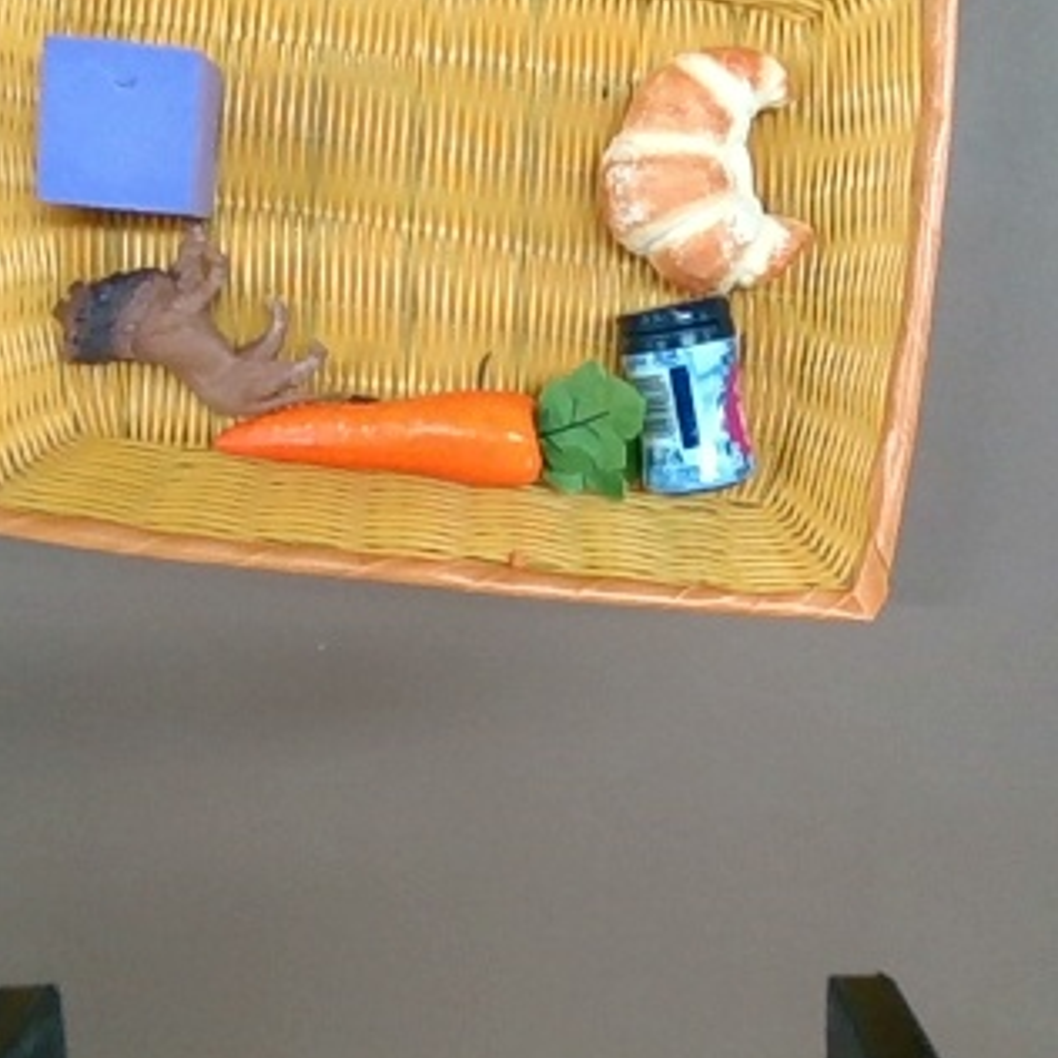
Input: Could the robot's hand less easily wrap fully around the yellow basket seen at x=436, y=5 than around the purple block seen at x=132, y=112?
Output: Yes
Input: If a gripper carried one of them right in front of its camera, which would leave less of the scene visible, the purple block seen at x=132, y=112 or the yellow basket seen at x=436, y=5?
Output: The yellow basket
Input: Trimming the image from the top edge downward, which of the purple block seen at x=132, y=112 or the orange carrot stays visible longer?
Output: The orange carrot
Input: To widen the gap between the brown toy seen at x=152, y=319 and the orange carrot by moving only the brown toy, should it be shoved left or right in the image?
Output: Left
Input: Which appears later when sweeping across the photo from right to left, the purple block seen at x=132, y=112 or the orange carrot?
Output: The purple block
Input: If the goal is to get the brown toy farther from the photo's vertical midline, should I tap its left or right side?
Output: Right
